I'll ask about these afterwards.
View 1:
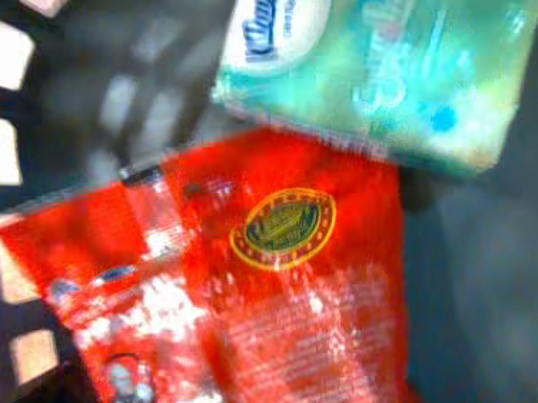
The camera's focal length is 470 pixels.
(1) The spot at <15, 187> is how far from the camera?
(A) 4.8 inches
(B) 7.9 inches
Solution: (B) 7.9 inches
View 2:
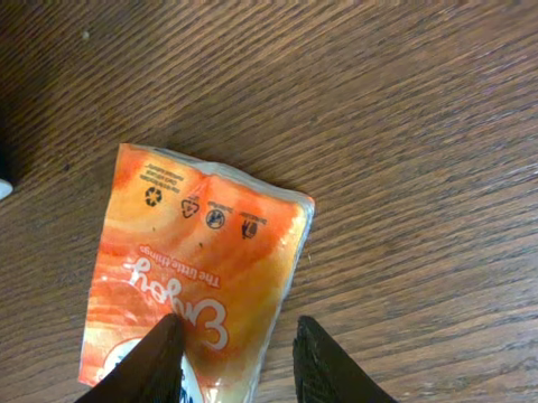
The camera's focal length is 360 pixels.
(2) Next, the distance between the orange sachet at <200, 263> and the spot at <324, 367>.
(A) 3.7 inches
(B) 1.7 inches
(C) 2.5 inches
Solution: (B) 1.7 inches
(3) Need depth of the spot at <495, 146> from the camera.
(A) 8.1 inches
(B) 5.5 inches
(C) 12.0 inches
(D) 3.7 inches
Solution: (D) 3.7 inches
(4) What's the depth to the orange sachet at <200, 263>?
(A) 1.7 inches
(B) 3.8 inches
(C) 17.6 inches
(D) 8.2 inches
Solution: (B) 3.8 inches
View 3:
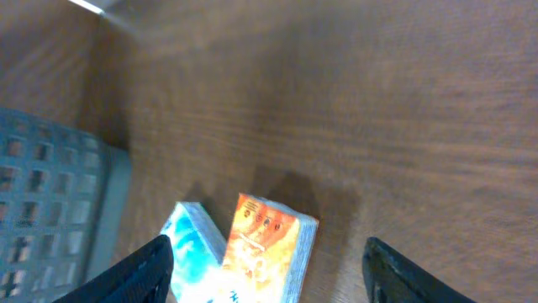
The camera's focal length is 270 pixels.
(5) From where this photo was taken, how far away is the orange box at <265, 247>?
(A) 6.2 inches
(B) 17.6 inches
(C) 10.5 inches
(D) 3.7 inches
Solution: (A) 6.2 inches
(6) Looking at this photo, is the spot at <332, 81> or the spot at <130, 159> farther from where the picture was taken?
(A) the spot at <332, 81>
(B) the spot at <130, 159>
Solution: (B) the spot at <130, 159>
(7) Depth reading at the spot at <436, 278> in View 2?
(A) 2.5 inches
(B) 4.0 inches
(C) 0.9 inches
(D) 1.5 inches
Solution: (B) 4.0 inches
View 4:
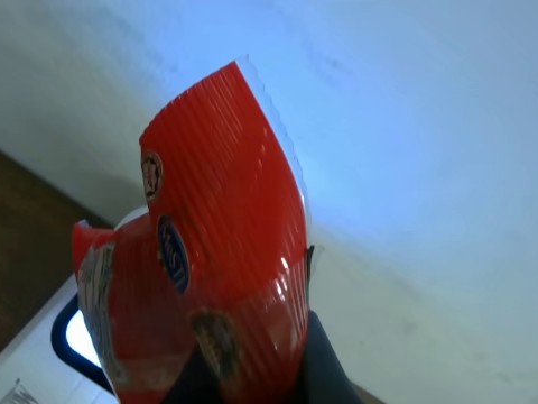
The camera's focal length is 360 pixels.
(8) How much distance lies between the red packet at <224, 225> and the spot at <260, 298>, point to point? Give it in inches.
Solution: 0.6 inches
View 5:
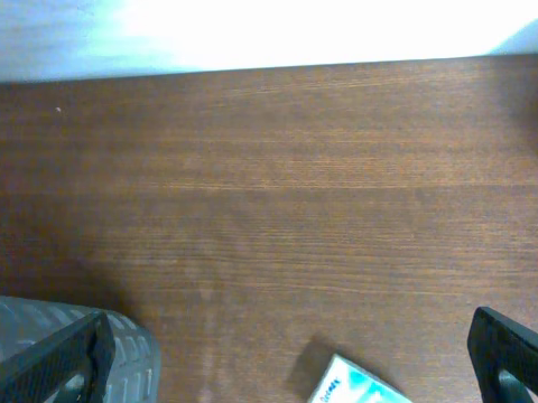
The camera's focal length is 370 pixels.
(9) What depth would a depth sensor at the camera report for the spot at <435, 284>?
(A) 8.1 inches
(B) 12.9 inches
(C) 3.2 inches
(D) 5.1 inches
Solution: (B) 12.9 inches
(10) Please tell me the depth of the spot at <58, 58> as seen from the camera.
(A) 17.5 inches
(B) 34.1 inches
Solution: (A) 17.5 inches
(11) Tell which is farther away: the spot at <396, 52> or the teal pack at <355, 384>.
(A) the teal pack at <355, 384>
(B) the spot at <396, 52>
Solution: (B) the spot at <396, 52>
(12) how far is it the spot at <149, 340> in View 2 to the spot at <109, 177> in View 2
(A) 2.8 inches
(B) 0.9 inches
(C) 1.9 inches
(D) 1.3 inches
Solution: (A) 2.8 inches
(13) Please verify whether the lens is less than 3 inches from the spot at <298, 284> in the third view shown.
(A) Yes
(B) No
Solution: (B) No
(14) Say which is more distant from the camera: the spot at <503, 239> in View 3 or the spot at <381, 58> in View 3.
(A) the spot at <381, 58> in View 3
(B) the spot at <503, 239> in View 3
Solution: (A) the spot at <381, 58> in View 3
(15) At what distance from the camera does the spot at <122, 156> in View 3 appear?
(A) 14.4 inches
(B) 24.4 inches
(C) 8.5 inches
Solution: (A) 14.4 inches
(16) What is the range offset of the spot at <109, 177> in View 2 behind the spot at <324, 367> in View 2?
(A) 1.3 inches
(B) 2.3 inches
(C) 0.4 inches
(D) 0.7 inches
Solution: (B) 2.3 inches
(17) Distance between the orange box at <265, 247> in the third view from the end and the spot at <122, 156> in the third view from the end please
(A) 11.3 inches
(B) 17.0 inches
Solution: (A) 11.3 inches
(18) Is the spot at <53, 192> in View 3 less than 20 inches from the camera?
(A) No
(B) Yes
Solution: (B) Yes
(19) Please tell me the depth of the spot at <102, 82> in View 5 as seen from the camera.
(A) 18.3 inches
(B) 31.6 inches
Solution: (A) 18.3 inches
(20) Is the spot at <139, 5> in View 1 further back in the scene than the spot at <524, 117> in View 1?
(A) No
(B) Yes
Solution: (B) Yes
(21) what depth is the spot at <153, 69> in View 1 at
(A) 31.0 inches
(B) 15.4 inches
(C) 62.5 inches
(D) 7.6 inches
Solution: (D) 7.6 inches
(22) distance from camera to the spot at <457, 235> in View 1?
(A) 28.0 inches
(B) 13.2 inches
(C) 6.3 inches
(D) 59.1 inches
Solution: (C) 6.3 inches
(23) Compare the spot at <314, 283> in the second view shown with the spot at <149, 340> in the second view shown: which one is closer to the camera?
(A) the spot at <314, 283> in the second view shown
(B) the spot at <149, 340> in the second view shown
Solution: (B) the spot at <149, 340> in the second view shown
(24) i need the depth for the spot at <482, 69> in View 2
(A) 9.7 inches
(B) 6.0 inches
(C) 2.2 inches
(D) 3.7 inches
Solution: (D) 3.7 inches
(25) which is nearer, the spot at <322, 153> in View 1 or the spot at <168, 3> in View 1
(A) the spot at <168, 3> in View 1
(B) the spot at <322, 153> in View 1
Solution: (B) the spot at <322, 153> in View 1
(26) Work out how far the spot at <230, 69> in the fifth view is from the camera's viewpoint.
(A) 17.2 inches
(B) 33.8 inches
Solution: (A) 17.2 inches
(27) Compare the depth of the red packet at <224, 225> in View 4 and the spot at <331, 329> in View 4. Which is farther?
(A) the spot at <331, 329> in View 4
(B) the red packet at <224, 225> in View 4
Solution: (A) the spot at <331, 329> in View 4
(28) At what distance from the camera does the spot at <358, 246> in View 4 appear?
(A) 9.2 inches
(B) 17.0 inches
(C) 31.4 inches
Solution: (A) 9.2 inches
